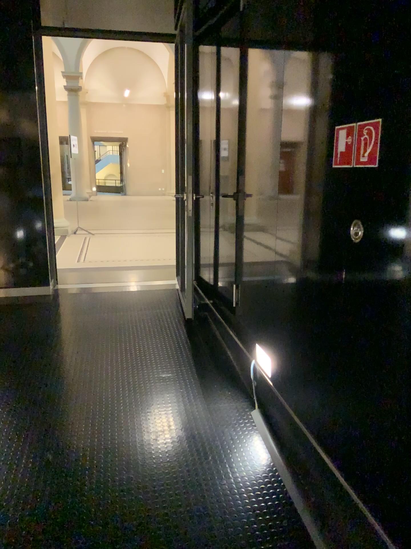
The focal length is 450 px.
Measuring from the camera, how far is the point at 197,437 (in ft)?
8.02

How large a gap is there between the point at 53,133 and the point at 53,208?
2.57 ft

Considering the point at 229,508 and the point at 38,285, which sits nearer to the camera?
the point at 229,508

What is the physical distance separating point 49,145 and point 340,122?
376 cm

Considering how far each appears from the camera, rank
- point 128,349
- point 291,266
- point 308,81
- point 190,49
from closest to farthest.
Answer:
point 308,81, point 291,266, point 128,349, point 190,49

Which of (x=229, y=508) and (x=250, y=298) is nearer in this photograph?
(x=229, y=508)

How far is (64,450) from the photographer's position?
91.4 inches

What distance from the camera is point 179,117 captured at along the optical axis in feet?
13.5

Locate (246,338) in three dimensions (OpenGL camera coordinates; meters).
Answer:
(0.27, -0.46, -2.99)

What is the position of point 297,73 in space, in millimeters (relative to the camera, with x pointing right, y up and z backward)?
(418, 878, -2043)

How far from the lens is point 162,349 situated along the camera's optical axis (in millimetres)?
3543

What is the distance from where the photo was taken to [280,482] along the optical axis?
6.98 feet

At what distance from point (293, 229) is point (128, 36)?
329 cm

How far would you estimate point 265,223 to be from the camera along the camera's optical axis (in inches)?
97.3

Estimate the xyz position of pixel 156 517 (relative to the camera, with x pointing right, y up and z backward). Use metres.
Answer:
(-0.20, -1.05, -1.92)

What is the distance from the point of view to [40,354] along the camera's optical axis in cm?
333

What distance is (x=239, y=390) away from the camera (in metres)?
2.92

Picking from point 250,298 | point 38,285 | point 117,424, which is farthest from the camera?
point 38,285

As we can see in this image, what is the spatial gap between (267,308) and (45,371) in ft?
5.29

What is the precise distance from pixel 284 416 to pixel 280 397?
0.10 m

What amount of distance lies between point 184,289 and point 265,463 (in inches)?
91.5

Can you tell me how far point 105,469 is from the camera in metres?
2.19

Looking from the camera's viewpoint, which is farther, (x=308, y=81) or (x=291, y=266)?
(x=291, y=266)
